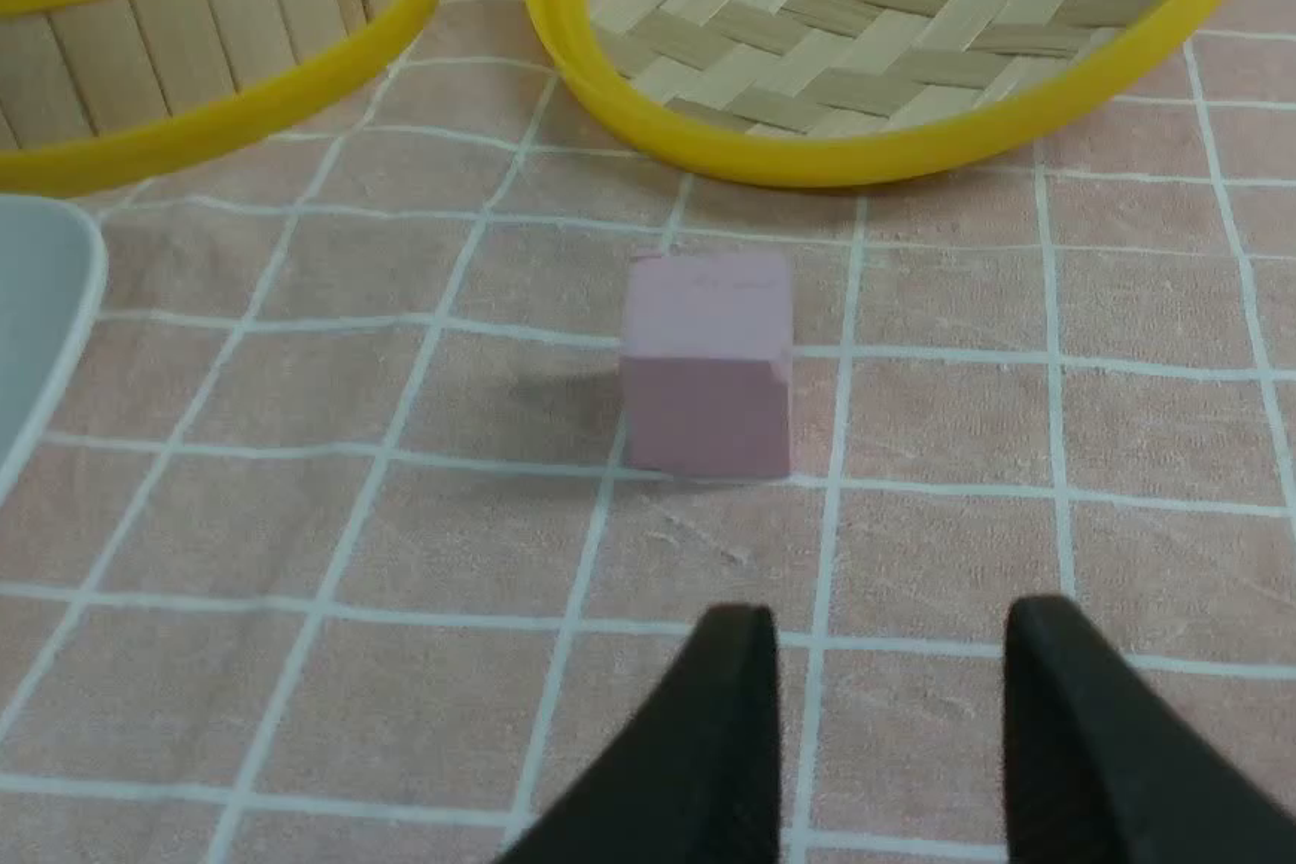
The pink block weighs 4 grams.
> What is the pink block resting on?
It is on a surface patterned with pale grid lines.
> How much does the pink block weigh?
4 grams
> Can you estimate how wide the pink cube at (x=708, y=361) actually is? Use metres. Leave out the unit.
0.034
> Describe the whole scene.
A small pink block sits on a pinkish-brown surface with a grid of pale lines. Behind it are parts of two woven items with yellow rims, and the edge of a pale, smooth object shows at the left. Two dark gripper fingers reach in from the bottom.
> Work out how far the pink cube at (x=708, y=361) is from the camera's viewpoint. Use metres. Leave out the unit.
0.262
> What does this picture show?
A robot gripper's view of a pink block on a grid-patterned surface, with yellow-rimmed woven items behind it.
